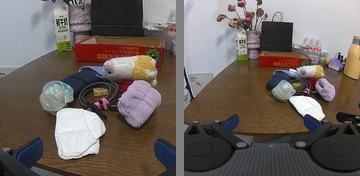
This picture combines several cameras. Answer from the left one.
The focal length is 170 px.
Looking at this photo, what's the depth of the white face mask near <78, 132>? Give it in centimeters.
I'd say 26.0 centimeters.
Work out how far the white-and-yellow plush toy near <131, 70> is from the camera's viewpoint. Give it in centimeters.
It's 34.6 centimeters away.
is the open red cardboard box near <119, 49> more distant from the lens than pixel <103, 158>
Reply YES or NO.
YES.
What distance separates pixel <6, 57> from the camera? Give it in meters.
1.261 meters, roughly.
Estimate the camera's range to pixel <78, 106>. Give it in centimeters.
Looks like 35.6 centimeters.
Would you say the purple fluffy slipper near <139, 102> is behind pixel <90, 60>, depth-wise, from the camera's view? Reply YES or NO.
NO.
